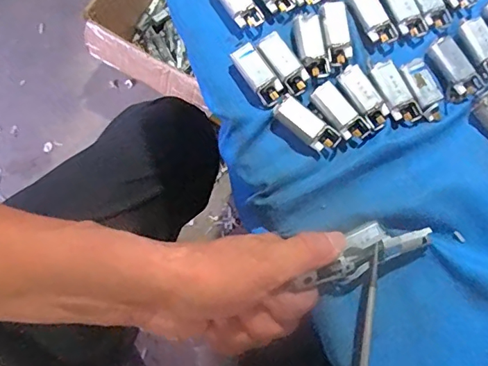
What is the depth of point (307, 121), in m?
0.322
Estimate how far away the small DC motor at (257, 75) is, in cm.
33.5
